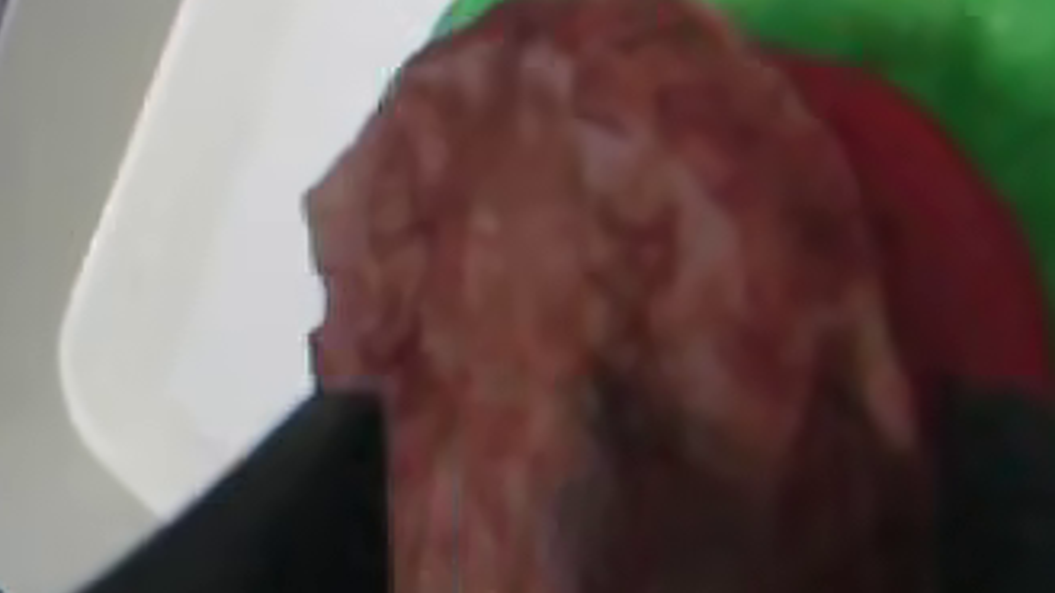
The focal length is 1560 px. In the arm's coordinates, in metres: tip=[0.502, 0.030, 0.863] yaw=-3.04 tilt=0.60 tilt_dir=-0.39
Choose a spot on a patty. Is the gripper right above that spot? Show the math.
Patty: pixel (623, 575)
Spot straight below the gripper: (661, 492)
Offset right in the picture: about 0.005 m (measured parallel to the ground, though from here the point appears left of the landing spot)
Offset up in the picture: about -0.002 m
Picture right, in the arm's axes = (cos(yaw), sin(yaw)) = (cos(-3.04), sin(-3.04)) = (-0.995, -0.101)
Picture up, in the arm's axes = (-sin(yaw), cos(yaw)) = (0.101, -0.995)
Move = offset right * picture right + offset up * picture up = 0.005 * (-0.995, -0.101) + (-0.002) * (0.101, -0.995) = (-0.005, 0.001) m
Target = tip + move = (0.502, 0.030) + (-0.005, 0.001) = (0.497, 0.031) m
Distance to move = sqrt((-0.005)^2 + 0.001^2) = 0.005 m
Lined up (within 0.02 m)? 0.005 < 0.02, so yes
